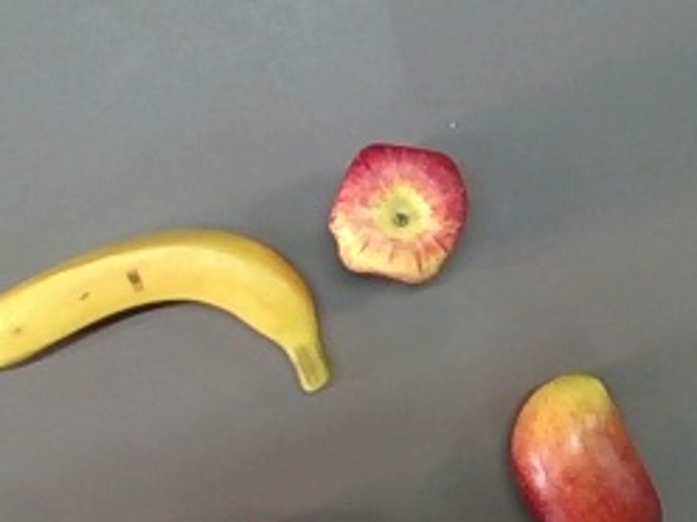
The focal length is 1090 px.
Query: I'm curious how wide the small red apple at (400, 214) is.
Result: Looks like 6.0cm.
